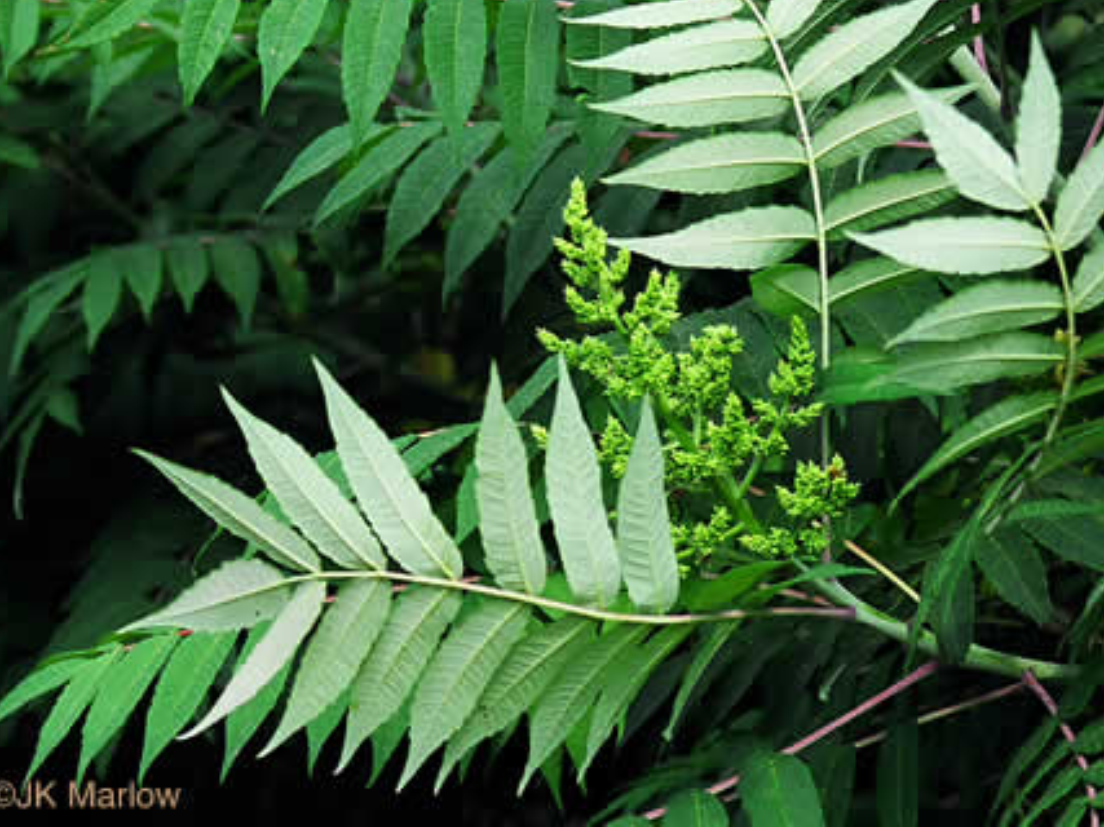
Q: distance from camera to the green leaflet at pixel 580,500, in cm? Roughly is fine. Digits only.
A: 76
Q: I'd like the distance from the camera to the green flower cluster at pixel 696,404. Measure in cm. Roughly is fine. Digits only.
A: 82
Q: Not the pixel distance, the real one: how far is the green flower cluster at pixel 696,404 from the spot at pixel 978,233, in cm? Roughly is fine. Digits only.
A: 14
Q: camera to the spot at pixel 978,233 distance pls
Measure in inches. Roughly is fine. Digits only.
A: 29
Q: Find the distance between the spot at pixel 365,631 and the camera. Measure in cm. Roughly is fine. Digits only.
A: 78
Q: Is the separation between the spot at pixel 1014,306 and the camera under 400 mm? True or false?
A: false
